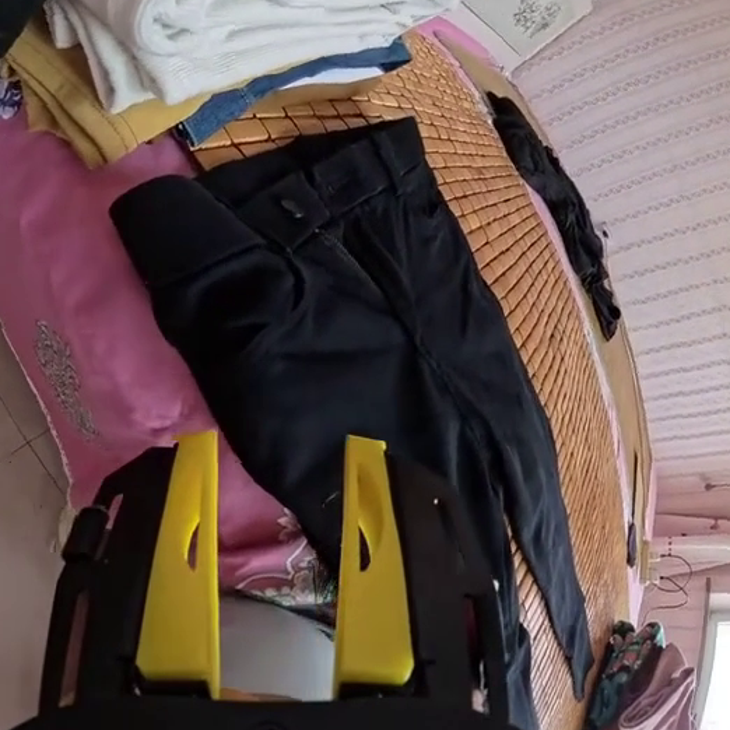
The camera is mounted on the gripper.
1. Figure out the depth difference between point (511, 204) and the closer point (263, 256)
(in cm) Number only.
55.1
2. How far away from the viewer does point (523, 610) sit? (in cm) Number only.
44.6
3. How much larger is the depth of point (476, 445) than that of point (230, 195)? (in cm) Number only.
11.2
